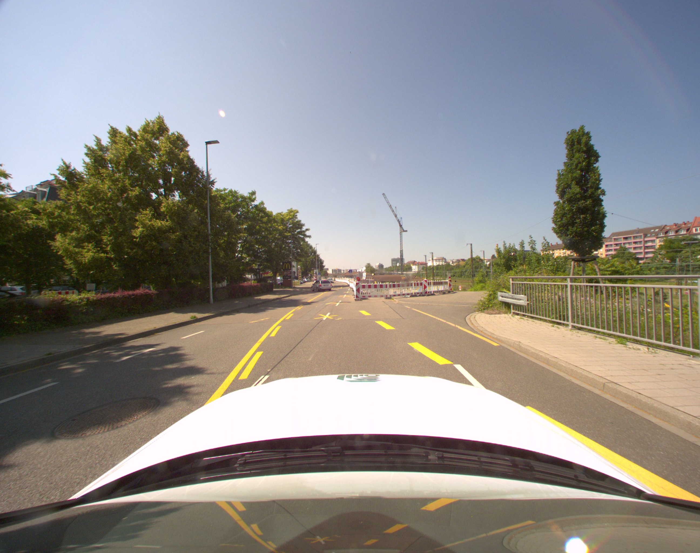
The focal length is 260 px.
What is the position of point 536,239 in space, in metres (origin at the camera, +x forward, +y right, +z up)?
(20.32, 14.06, 2.70)

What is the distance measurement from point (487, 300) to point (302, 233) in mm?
39954

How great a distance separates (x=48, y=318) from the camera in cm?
802

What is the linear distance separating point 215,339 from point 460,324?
269 inches

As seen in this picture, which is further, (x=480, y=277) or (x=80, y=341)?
(x=480, y=277)

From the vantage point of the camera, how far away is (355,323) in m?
8.37

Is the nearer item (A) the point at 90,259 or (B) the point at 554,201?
(B) the point at 554,201

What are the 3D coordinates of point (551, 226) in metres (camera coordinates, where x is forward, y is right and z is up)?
(9.13, 6.85, 1.66)

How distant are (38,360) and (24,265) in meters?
21.4

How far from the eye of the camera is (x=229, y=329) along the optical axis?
8.15 m

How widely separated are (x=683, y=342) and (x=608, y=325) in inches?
53.3

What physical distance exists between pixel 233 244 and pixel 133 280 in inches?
256

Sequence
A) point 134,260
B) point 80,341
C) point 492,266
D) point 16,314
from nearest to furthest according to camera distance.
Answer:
point 80,341 < point 16,314 < point 134,260 < point 492,266

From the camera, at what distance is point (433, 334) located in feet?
21.6

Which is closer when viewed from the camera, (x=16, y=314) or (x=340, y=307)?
(x=16, y=314)

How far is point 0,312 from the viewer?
22.7ft

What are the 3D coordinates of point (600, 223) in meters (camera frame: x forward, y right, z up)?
(8.35, 7.83, 1.60)

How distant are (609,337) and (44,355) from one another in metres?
11.8

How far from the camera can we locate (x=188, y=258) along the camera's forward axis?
46.2 ft

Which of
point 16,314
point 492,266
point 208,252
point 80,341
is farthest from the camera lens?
point 492,266

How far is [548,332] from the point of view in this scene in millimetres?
6148

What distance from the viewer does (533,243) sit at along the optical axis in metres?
20.4

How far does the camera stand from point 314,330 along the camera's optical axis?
7.33 m
